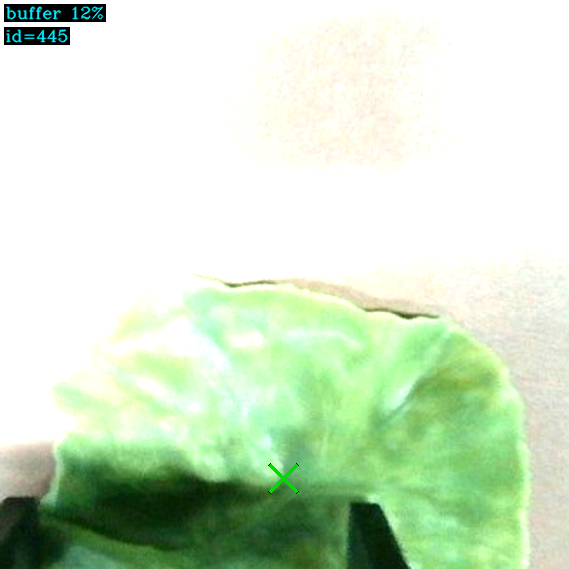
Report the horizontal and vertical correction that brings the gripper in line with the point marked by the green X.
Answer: Right: 0.8 inches, up: 0.9 inches
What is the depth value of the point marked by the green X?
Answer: 5.8 inches
